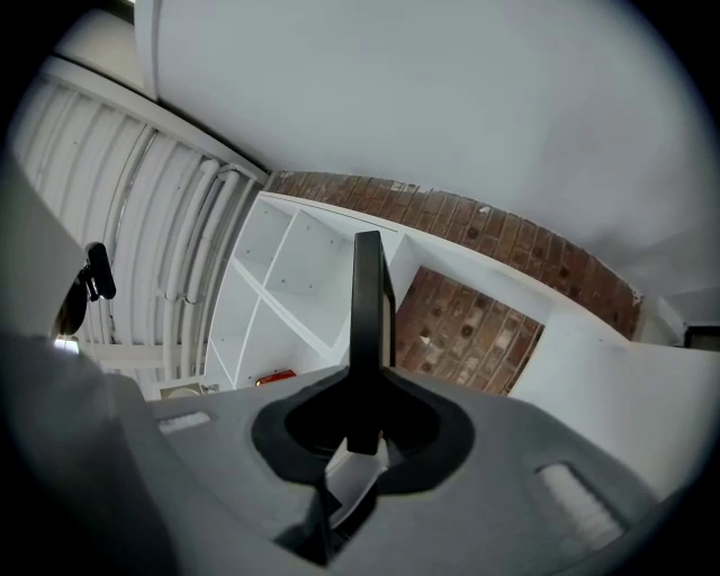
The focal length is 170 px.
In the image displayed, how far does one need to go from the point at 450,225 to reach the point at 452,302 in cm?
28.2

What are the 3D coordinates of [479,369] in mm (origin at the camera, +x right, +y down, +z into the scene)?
(388, 283, 467)

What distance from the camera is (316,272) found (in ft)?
2.11

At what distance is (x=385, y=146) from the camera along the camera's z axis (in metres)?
0.50

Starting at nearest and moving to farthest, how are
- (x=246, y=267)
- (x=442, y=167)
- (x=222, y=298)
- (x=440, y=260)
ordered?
(x=440, y=260) → (x=442, y=167) → (x=246, y=267) → (x=222, y=298)

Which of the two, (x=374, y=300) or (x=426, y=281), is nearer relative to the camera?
(x=374, y=300)

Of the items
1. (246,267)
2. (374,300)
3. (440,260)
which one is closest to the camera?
(374,300)

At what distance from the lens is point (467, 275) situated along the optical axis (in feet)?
1.18

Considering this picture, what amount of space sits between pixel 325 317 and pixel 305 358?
0.32 meters

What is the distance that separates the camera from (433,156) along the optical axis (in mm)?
448

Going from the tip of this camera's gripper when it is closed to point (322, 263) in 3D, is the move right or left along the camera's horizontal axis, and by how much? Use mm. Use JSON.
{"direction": "left", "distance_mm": 152}

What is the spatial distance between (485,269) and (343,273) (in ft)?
1.62

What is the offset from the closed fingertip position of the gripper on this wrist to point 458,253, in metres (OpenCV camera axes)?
(0.174, -0.108, 0.167)

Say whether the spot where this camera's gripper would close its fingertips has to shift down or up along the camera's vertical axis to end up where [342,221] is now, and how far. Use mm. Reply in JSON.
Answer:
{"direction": "up", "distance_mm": 204}

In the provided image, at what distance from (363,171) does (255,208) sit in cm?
52.1

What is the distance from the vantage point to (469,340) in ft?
1.63

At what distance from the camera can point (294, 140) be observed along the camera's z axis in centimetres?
65.7

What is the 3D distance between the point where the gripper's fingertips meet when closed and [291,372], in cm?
76.6

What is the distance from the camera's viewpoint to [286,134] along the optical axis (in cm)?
62.3

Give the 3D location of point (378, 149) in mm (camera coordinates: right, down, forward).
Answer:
(57, -502, 530)

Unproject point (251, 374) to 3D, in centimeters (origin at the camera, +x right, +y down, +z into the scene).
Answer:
(-44.6, 35.7, 56.2)

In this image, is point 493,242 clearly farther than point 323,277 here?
No

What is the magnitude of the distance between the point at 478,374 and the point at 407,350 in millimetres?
260

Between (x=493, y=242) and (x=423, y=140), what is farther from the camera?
(x=493, y=242)

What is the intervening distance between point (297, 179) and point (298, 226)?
0.81 meters

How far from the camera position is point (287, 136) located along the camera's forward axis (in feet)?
2.11

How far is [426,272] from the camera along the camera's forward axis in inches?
23.11
